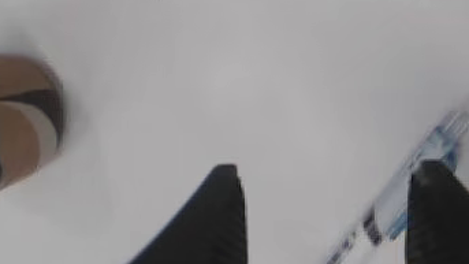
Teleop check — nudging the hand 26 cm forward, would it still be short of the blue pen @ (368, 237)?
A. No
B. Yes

A

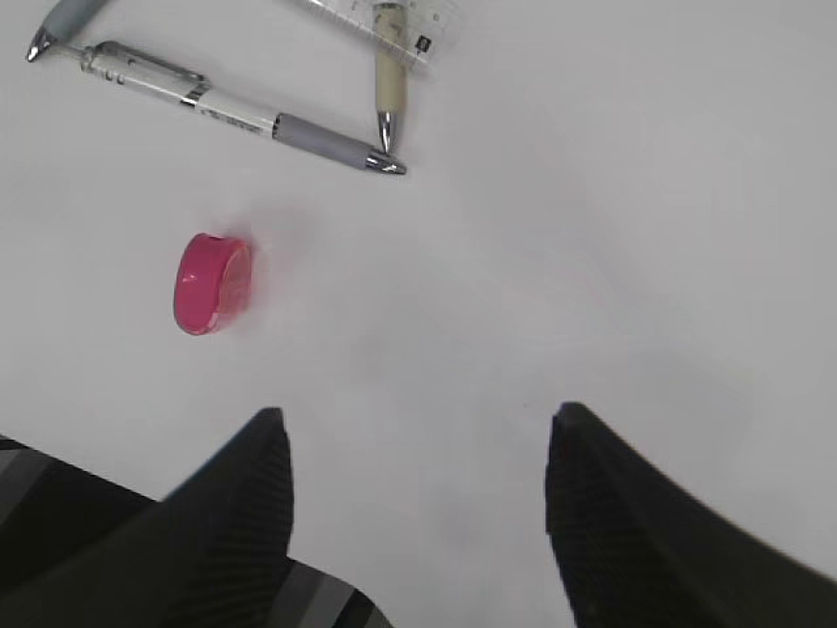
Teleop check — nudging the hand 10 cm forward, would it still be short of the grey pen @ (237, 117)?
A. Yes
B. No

A

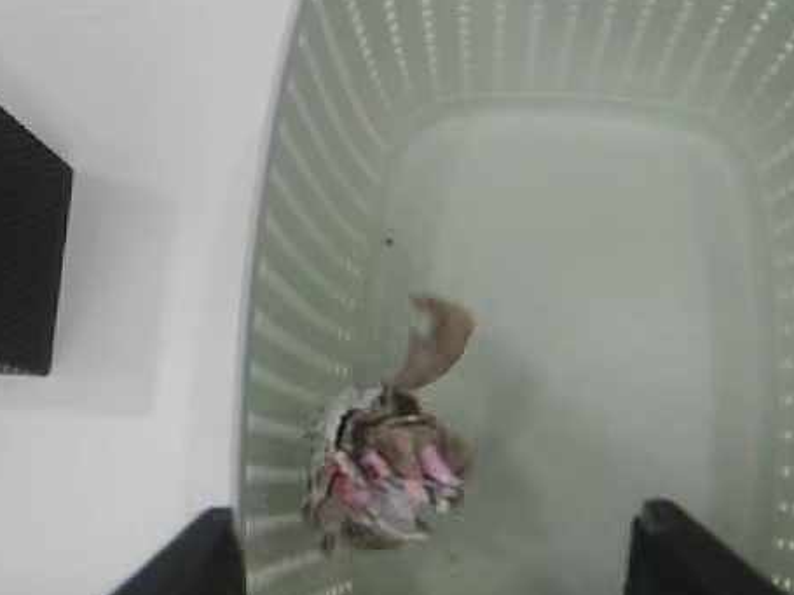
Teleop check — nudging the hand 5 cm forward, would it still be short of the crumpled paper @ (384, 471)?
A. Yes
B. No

A

